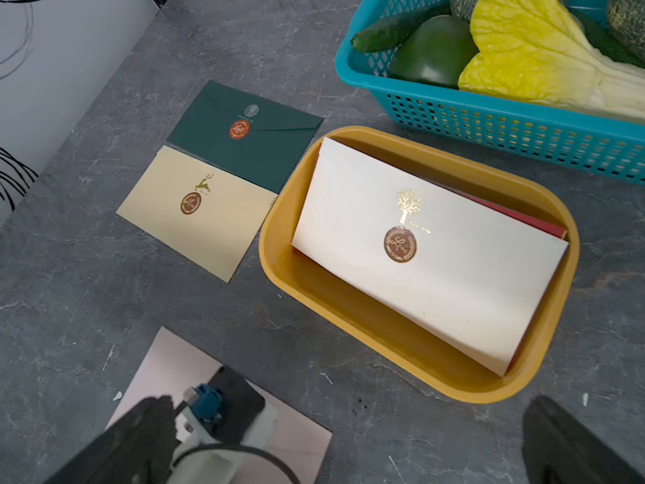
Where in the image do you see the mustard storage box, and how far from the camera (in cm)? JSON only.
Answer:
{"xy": [401, 357], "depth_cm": 26.6}

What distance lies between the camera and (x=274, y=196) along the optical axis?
1.438 ft

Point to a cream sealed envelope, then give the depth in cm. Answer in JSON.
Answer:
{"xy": [433, 277], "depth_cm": 29.7}

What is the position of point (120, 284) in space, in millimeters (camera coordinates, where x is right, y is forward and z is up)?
(-246, 473, -46)

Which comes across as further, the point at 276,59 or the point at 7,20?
the point at 7,20

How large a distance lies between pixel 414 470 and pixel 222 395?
0.166 metres

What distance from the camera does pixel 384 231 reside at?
317 millimetres

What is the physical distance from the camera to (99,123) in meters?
0.613

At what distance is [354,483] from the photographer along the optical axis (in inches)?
12.26

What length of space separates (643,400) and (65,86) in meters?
0.874

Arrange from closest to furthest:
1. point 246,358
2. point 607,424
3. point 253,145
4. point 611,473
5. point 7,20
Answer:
point 611,473 → point 607,424 → point 246,358 → point 253,145 → point 7,20

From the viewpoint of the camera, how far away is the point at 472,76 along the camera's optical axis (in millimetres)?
292

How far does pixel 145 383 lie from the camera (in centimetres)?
41.2

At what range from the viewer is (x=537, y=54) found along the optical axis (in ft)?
0.886

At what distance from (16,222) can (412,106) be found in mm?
613

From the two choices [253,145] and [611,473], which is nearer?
[611,473]

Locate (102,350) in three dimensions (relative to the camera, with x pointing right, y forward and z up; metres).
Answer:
(-0.249, 0.447, -0.112)

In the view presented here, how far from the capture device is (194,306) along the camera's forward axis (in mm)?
424

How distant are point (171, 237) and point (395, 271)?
29.6cm
